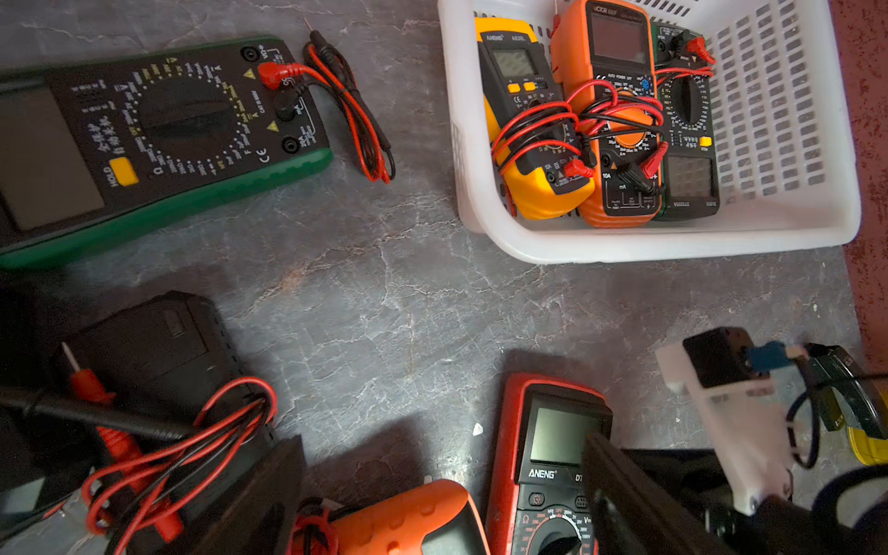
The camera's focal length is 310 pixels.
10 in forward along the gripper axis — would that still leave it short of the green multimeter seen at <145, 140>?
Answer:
No
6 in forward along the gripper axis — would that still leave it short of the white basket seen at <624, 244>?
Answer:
No
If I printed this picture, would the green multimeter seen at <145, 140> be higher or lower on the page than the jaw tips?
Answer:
Higher
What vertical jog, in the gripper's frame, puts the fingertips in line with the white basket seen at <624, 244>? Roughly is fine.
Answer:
Up 1 in
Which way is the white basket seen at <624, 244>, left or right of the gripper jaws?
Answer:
Right
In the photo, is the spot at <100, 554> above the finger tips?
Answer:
No
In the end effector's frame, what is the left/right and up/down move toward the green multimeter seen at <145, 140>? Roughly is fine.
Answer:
Left 6 in, up 3 in
